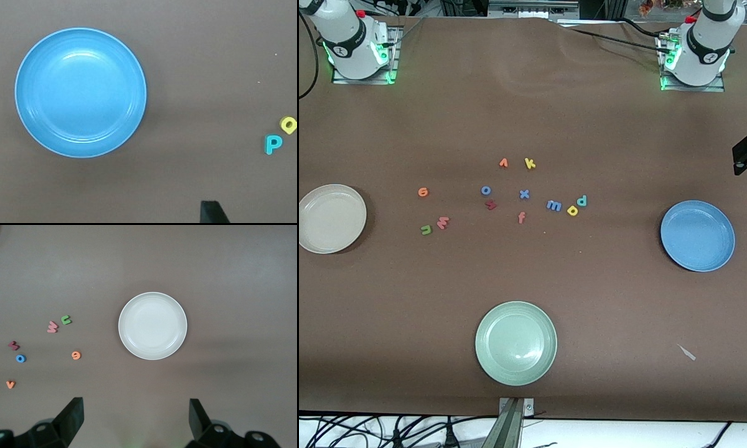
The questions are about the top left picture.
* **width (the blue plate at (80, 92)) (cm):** 19.9
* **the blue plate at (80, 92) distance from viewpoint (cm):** 55.3
